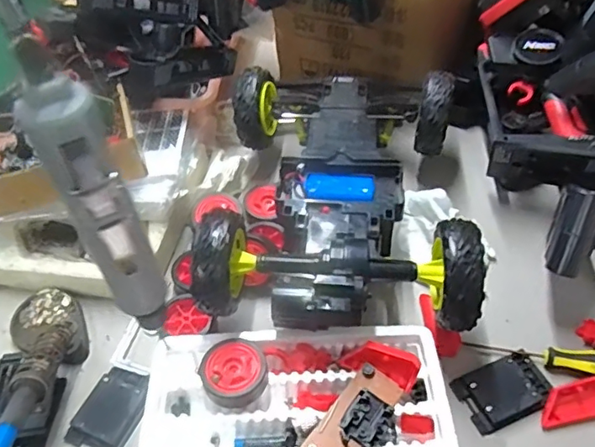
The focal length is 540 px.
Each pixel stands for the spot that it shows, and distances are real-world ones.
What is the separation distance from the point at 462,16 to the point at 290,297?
436 millimetres

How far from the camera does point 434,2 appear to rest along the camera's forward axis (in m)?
0.635

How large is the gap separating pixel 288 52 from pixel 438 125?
0.275 meters

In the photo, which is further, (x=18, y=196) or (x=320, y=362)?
(x=18, y=196)

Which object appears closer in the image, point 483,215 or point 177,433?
point 177,433

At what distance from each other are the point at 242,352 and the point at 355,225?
0.155 m

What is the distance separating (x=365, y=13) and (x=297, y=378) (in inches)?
15.69

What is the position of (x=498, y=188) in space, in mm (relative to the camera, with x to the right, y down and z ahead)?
(244, -42, 655)

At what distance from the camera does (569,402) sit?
1.549 feet

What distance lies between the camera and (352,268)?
0.462 meters

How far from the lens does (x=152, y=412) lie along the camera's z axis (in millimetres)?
461

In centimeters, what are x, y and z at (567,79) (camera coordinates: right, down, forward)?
(28.1, -15.0, 56.2)

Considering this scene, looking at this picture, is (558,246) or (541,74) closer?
(558,246)

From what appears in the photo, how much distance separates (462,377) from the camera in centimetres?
49.2

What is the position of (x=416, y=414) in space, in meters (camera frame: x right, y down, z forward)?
(0.099, 0.159, 0.450)

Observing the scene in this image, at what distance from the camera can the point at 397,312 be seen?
0.547m

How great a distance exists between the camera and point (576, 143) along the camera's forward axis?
21.98 inches

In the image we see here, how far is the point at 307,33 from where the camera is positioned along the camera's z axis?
731 mm

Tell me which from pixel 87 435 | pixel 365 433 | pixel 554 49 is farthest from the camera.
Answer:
pixel 554 49

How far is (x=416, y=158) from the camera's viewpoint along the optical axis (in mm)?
695

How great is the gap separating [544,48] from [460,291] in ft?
1.183

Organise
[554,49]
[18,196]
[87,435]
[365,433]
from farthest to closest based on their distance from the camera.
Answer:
[554,49] > [18,196] > [87,435] > [365,433]

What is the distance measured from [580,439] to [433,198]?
0.264 meters
